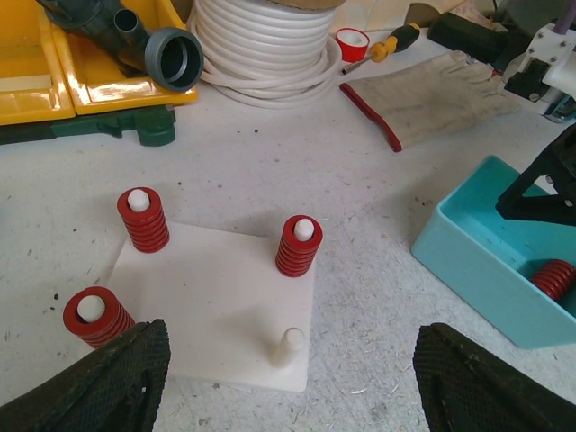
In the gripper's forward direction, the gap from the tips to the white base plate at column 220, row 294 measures 15.2 centimeters.
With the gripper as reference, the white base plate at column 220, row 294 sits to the left.
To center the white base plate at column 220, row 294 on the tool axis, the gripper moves 6.0 centimeters left and 10.1 centimeters down.
